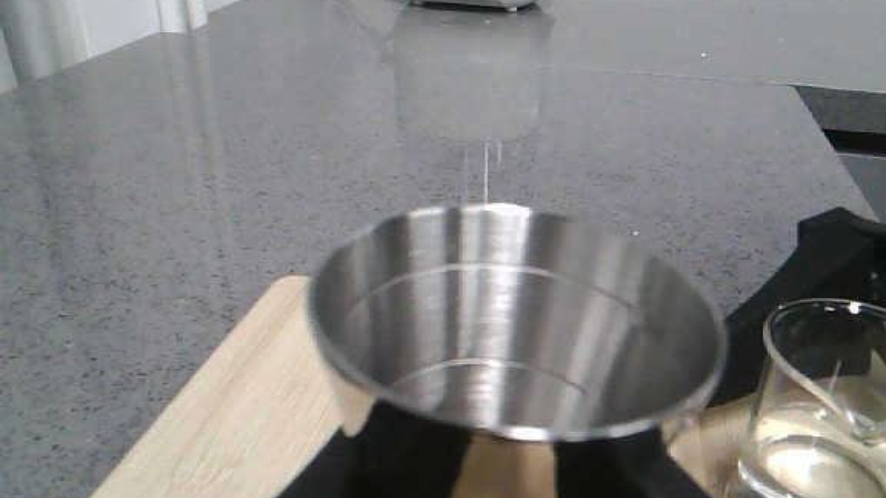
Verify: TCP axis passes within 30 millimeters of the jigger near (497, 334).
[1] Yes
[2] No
[1]
